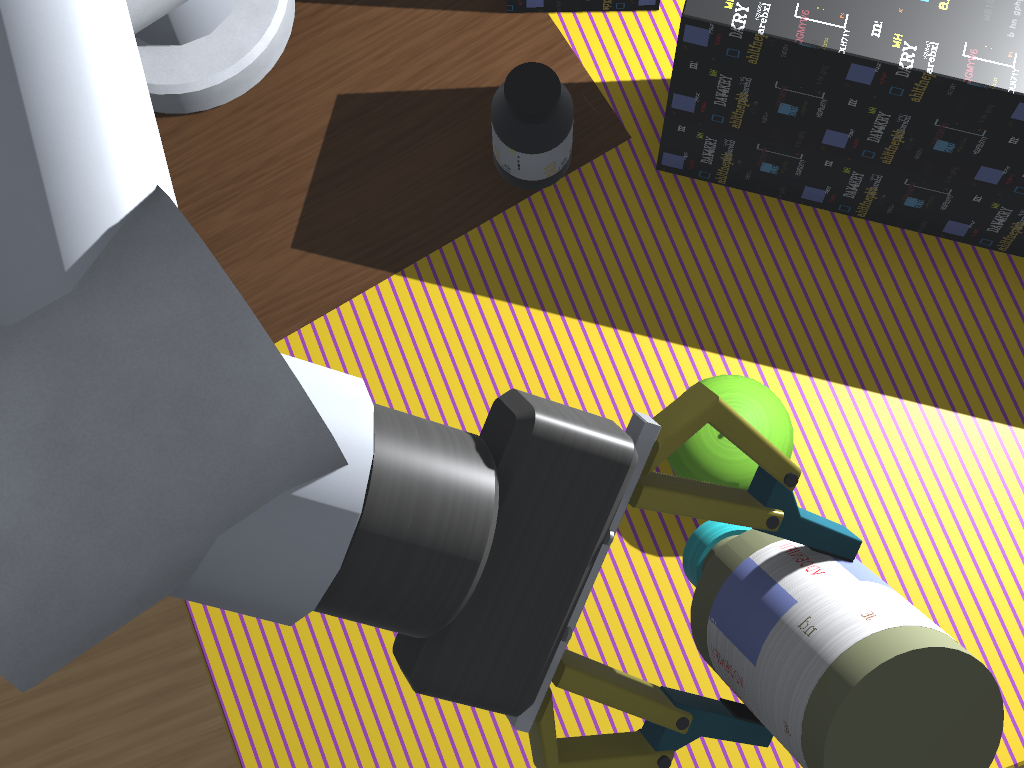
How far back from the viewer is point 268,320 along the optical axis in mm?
1083

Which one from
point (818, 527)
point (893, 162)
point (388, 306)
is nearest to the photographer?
point (818, 527)

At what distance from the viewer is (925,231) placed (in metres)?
1.088

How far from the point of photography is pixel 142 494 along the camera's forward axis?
20.15 inches

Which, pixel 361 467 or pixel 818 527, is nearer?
pixel 361 467

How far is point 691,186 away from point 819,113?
0.137 m

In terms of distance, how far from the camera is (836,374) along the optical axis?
1.072 metres

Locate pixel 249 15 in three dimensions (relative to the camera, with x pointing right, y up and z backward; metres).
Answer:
(-0.147, 0.207, -1.093)

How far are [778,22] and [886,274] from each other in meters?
0.222

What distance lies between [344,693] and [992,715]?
0.495m

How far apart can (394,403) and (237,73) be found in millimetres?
205

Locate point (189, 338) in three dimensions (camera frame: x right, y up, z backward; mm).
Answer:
(-84, 12, -510)

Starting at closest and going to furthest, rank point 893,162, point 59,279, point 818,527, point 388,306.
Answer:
point 59,279
point 818,527
point 893,162
point 388,306

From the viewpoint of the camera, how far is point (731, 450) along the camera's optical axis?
0.999 m

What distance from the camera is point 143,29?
107.1cm

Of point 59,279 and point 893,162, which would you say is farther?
point 893,162

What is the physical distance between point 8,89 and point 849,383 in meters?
0.639

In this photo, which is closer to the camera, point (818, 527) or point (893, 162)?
point (818, 527)

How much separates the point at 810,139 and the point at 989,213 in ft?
0.365

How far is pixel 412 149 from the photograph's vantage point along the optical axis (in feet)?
3.637

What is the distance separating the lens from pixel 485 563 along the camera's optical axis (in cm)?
57.4

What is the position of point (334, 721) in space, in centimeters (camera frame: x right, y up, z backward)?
(-9.3, -17.8, -102.5)

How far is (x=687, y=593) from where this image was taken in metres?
1.041
